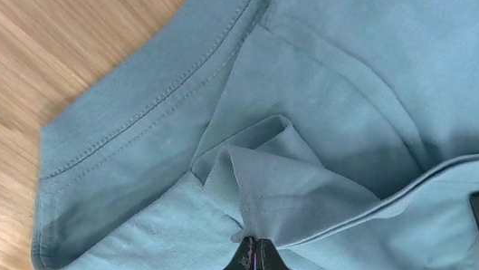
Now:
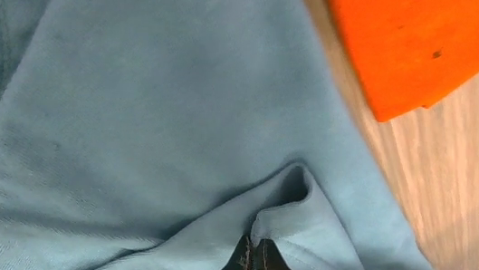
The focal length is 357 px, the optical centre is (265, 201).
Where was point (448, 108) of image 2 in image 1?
out of view
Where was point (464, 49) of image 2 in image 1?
out of view
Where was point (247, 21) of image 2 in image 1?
out of view
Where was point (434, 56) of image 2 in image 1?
out of view
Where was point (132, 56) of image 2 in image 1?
out of view
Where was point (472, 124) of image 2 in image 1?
out of view
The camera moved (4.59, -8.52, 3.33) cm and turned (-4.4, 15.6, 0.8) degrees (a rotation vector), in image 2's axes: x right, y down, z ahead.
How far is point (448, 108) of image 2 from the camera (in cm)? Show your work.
Same point in image 1: out of view, so can't triangulate
Estimated depth ≈ 16.9 cm
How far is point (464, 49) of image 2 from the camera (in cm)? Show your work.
Same point in image 1: out of view, so can't triangulate
Estimated depth ≈ 12.7 cm
